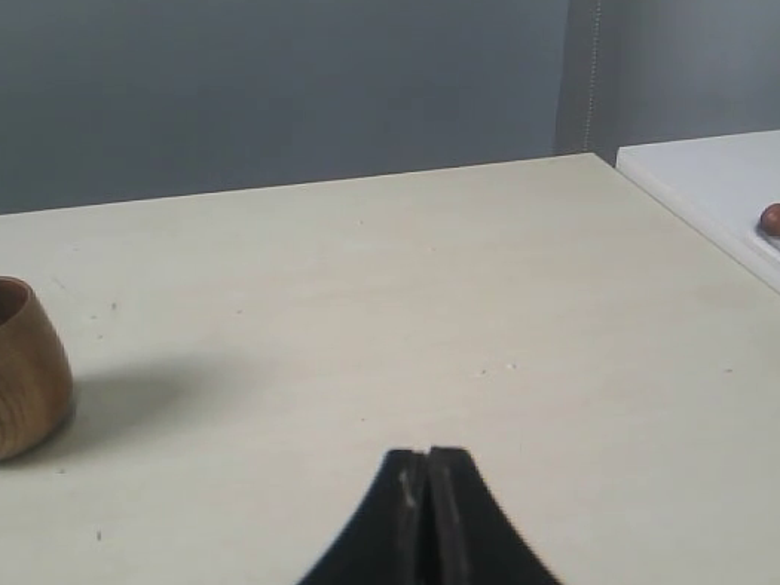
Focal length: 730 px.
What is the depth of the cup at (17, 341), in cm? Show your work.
Real span ≈ 8.8 cm
Edges: (17, 279), (17, 455)
Span in pixels = 455 - 279 = 176 px
Distance from the camera = focal length × real span / span in pixels = 730 × 8.8 / 176 = 36.5 cm
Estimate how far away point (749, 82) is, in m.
1.091
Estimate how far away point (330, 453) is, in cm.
37.6
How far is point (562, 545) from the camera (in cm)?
32.7
